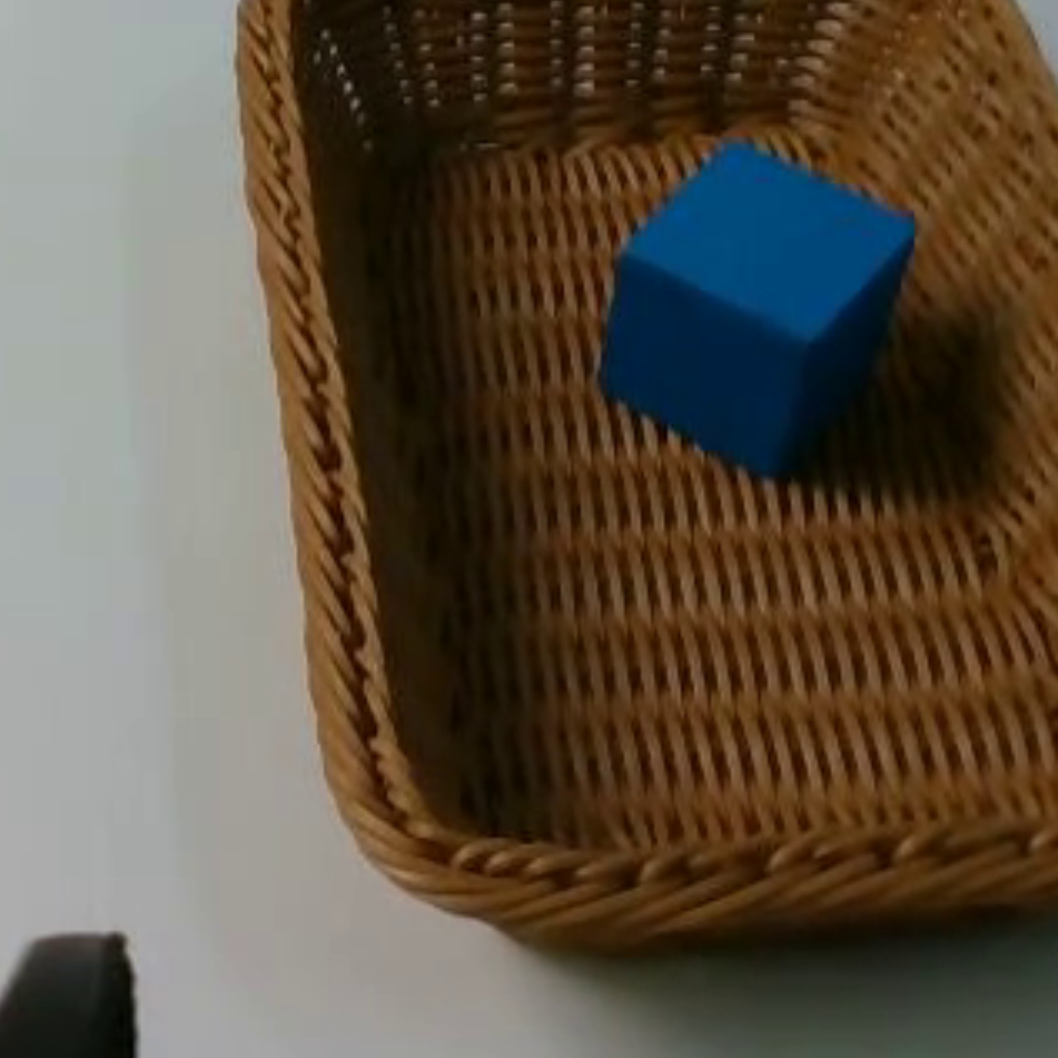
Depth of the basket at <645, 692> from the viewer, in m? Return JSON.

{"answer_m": 0.468}

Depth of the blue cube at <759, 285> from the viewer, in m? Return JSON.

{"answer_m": 0.472}

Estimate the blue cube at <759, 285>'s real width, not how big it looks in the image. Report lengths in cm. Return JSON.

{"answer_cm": 6.9}

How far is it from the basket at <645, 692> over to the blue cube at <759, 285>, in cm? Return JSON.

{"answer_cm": 9.7}

